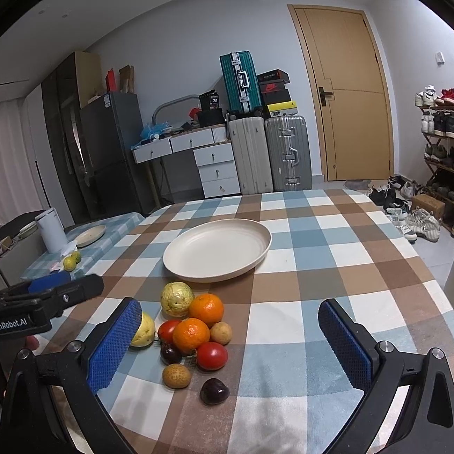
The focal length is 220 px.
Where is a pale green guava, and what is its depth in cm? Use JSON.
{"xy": [176, 299], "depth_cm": 25.7}
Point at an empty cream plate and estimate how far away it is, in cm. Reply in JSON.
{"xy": [217, 250], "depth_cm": 41.4}
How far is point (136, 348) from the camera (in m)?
0.238
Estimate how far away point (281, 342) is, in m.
0.218
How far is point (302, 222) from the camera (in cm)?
45.9
